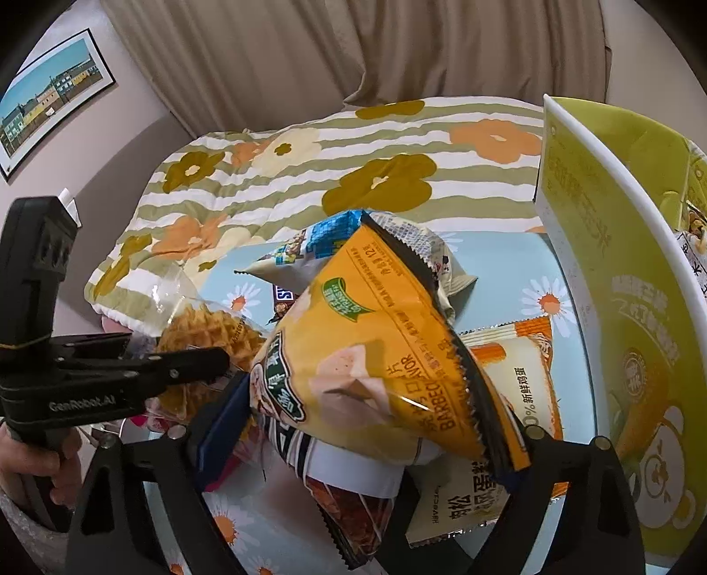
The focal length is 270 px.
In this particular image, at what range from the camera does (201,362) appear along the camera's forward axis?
0.396 ft

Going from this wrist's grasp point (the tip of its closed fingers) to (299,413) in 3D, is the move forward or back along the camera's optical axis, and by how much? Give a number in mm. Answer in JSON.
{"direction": "back", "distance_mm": 46}

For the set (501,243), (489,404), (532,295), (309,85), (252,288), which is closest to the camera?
(489,404)

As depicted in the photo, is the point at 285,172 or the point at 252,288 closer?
the point at 252,288

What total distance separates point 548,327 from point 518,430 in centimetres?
10.4

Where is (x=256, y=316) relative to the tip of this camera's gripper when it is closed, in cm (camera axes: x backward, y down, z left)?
(-12.6, -2.2, 9.7)

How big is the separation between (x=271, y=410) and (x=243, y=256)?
10.31 inches

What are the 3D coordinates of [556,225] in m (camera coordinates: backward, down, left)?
(-0.176, -0.065, -0.171)

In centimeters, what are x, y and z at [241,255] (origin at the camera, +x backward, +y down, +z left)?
(-31.2, -5.7, 13.9)

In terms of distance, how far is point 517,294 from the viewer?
18.8 cm

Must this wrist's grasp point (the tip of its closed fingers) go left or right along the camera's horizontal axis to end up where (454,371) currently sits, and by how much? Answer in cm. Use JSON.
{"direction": "right", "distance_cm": 2.8}

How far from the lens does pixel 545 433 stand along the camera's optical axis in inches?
2.55

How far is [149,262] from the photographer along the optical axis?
60.9 cm

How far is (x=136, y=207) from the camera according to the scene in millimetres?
871

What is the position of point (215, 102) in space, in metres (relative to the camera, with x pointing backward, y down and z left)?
(-1.042, -1.091, 0.758)

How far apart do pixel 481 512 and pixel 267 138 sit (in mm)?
1350

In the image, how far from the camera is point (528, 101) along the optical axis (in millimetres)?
786

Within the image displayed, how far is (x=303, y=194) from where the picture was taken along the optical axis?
26.01 inches

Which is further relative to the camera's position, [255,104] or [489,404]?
[255,104]

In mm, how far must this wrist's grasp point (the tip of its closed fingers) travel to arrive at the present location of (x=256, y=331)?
84

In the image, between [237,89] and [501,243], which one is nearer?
[501,243]

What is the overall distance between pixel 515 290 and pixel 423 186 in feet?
1.44

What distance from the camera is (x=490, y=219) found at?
1.468ft

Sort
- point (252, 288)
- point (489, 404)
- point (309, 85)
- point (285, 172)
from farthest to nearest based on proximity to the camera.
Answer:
point (309, 85)
point (285, 172)
point (252, 288)
point (489, 404)

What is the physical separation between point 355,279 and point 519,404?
0.10 meters

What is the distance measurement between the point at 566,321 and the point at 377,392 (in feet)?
0.60

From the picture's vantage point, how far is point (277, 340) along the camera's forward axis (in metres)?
0.10
